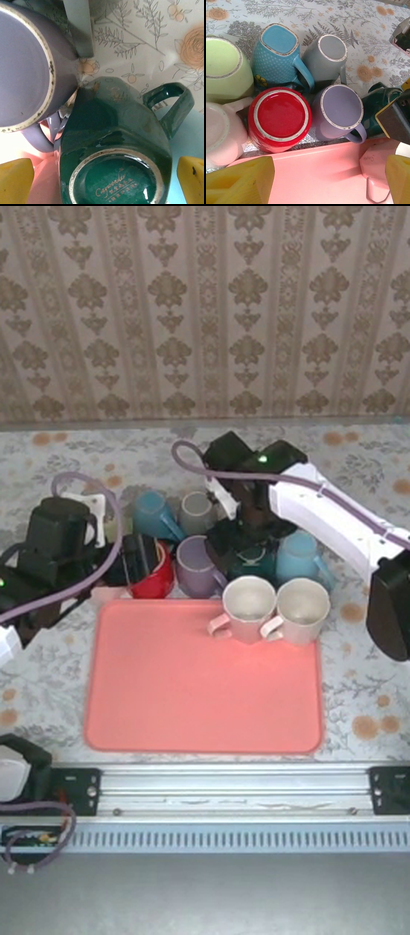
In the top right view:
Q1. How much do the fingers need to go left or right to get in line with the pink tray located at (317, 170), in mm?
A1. Probably 19 mm left.

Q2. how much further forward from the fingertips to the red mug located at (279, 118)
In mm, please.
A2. That'd be 113 mm.

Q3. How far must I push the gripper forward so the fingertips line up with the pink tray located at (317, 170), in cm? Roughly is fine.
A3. 14 cm more.

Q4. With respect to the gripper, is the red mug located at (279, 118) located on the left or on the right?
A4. left

